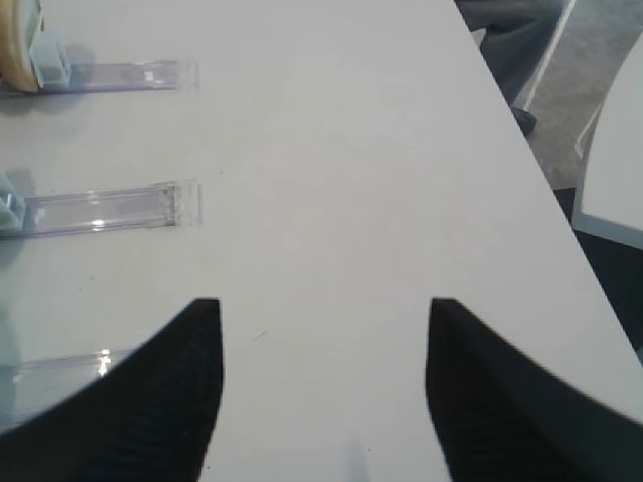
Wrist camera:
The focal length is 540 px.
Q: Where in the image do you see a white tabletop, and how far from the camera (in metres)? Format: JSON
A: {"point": [336, 170], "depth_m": 0.373}
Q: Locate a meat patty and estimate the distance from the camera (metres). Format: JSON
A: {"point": null, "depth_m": null}
